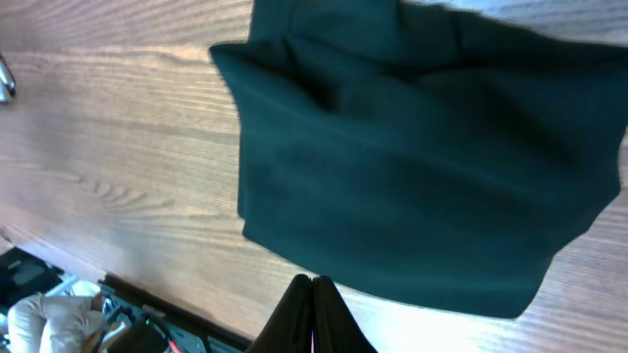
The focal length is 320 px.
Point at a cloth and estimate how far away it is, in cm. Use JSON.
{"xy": [433, 119], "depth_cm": 17.7}
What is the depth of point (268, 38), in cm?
21.4
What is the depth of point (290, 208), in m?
0.263
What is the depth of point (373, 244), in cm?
23.4
